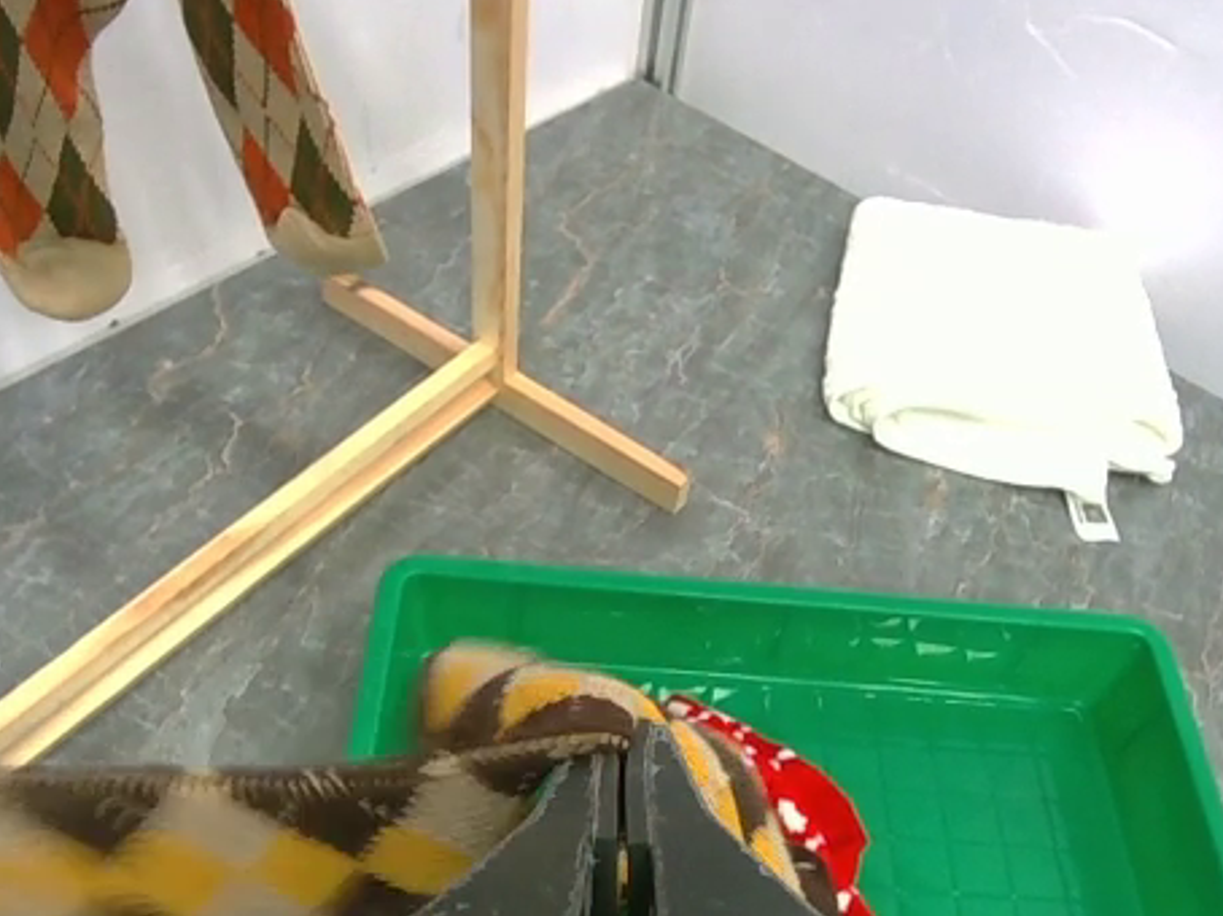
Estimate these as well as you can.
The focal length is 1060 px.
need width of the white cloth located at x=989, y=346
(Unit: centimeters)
21.6 cm.
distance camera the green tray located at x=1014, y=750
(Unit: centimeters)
52.5 cm.
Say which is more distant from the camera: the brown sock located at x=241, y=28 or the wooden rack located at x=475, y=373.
The wooden rack.
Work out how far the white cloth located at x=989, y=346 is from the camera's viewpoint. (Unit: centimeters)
65.7 cm.
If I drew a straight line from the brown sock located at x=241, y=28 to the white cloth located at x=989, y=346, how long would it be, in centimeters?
45.5 cm.
